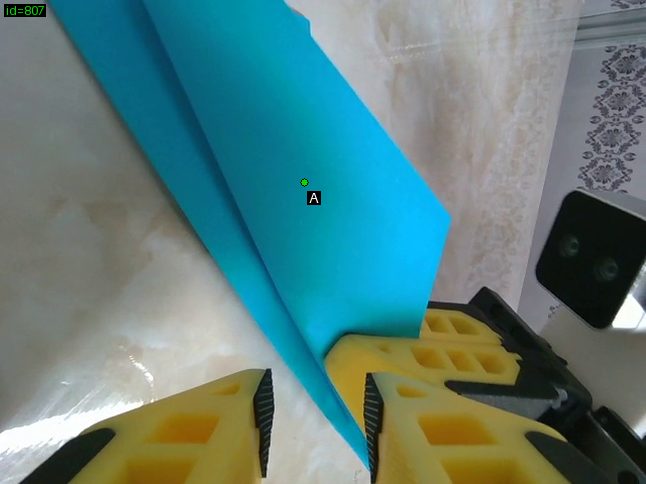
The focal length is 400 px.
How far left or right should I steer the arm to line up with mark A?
Around 0.4 centimetres left.

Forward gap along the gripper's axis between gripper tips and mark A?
About 3.2 centimetres, forward only.

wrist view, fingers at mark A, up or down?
The gripper should go up.

